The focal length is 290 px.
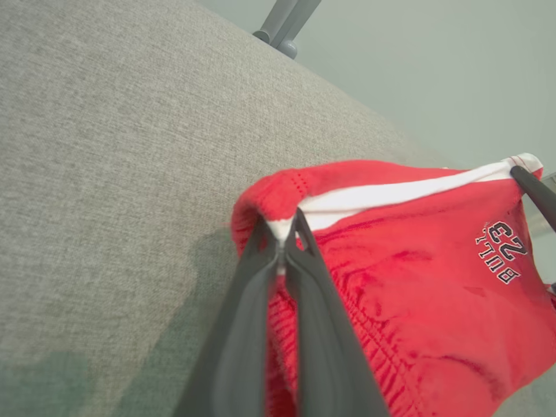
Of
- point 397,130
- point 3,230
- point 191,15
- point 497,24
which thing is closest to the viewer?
point 3,230

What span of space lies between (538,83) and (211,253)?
0.849 meters

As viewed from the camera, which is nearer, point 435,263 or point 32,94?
point 32,94

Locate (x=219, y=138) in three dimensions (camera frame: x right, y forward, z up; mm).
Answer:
(-33, 156, 40)

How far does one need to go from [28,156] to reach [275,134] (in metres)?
0.128

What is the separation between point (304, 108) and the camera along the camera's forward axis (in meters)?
0.224

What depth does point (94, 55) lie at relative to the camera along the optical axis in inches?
5.29

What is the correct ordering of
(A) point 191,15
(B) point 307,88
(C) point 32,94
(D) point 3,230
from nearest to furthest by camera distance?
(D) point 3,230, (C) point 32,94, (A) point 191,15, (B) point 307,88

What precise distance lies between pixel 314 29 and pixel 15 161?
0.565 m

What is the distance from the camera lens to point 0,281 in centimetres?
8.4

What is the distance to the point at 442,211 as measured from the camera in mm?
219

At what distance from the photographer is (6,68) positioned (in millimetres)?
109

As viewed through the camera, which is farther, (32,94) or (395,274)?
(395,274)

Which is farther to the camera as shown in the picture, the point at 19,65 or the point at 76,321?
the point at 19,65

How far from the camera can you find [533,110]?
2.236 ft

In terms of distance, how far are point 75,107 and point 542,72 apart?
2.820 feet

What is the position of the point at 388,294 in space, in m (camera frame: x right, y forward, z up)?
(0.063, 0.162, -0.049)

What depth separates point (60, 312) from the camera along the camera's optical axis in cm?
8.9

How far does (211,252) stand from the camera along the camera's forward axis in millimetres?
126

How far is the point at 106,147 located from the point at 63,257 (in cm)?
4.9

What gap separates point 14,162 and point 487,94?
2.762ft

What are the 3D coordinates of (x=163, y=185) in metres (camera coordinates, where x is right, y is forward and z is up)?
(-0.052, 0.126, 0.011)

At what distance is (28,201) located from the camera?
0.315 feet
